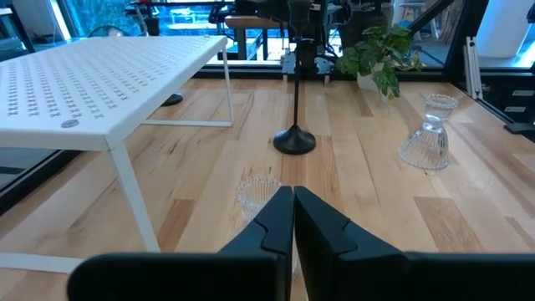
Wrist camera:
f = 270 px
In the wrist camera view, aligning the jaws with the white platform at (84, 89) takes a move of 17.1 centimetres to the left and 2.8 centimetres up.
Projected onto the approach axis, the distance from the fingertips to the white platform at (84, 89) comes to 14.1 centimetres.
